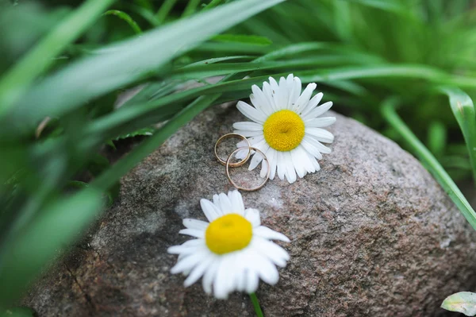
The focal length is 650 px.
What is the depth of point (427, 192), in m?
0.356
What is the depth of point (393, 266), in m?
0.338
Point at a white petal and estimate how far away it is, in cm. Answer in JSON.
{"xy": [223, 278], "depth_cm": 27.4}
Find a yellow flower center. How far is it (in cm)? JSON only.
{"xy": [228, 233], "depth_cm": 28.4}
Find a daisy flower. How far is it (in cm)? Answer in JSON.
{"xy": [228, 248], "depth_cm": 28.3}
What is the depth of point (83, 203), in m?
0.261
